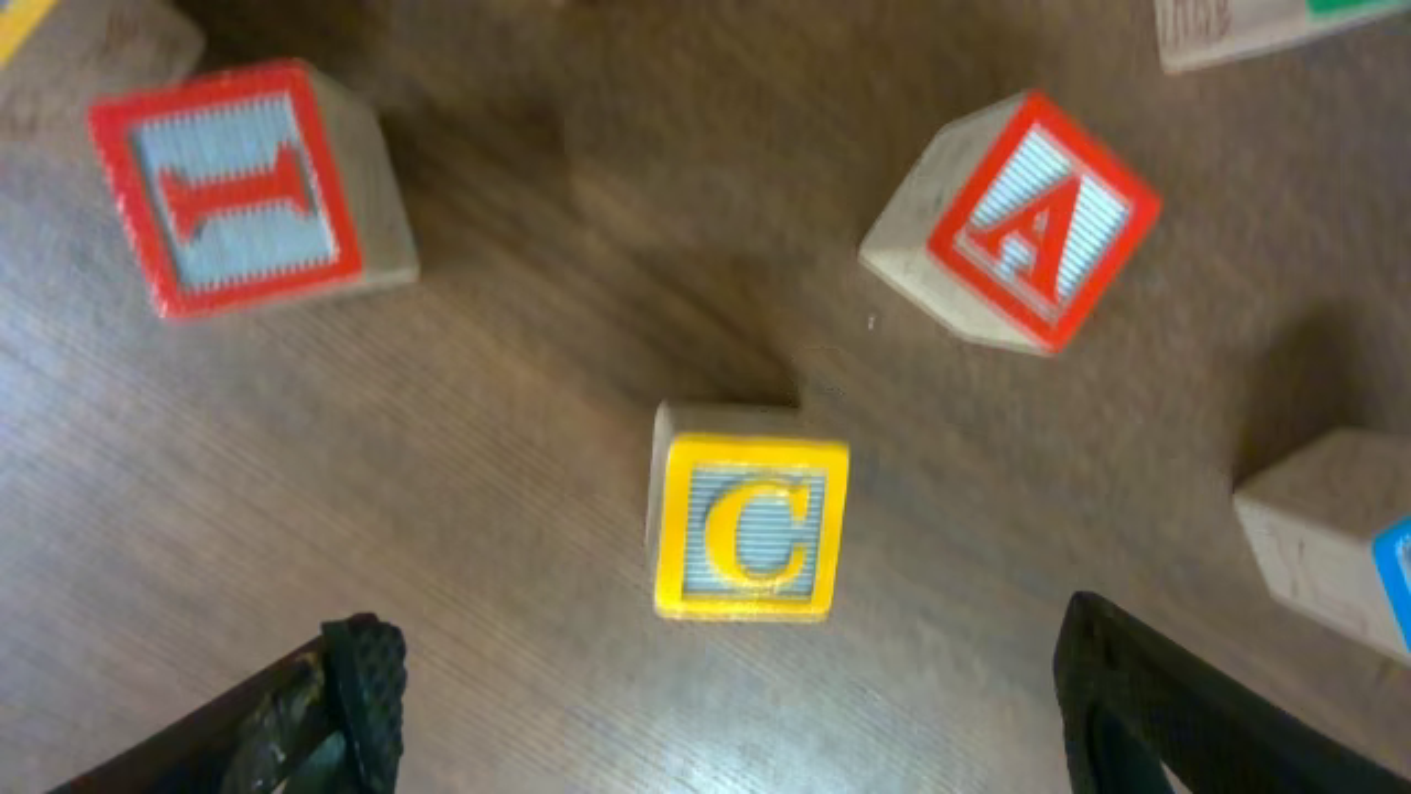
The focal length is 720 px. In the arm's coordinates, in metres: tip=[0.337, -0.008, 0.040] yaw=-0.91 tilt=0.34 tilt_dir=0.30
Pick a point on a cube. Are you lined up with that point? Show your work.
Cube: pixel (243, 153)
Where the gripper would land: (685, 587)
Error right in the image ≈ -0.062 m
Error up in the image ≈ 0.066 m
Image right, in the arm's axes = (cos(yaw), sin(yaw)) = (cos(-0.91), sin(-0.91)) = (0.614, -0.790)
Image up, in the arm's axes = (-sin(yaw), cos(yaw)) = (0.790, 0.614)
Move = error right × image right + error up × image up = -0.062 × (0.614, -0.790) + 0.066 × (0.790, 0.614) = (0.014, 0.090) m
Target = tip + move = (0.337, -0.008) + (0.014, 0.090) = (0.351, 0.082) m
Length of the move = √(0.014² + 0.090²) = 0.091 m
Lined up (within 0.02 m)? 0.091 ≥ 0.02, so no
